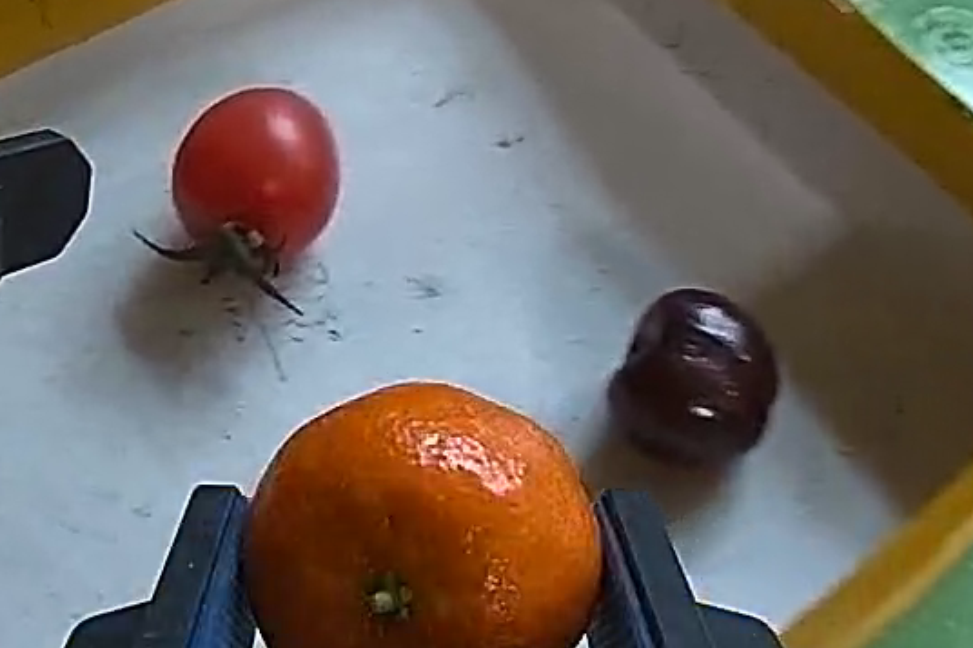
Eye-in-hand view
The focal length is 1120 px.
Question: i need the depth for the orange
[inches] No need to be exact. Tell me briefly.
Answer: From the lens, the orange is about 4in away.

Question: How far back from the lens is the red tomato at 255,173, in inches? No need to be exact. Tell me briefly.
Answer: The range from the camera to the red tomato at 255,173 is 8in.

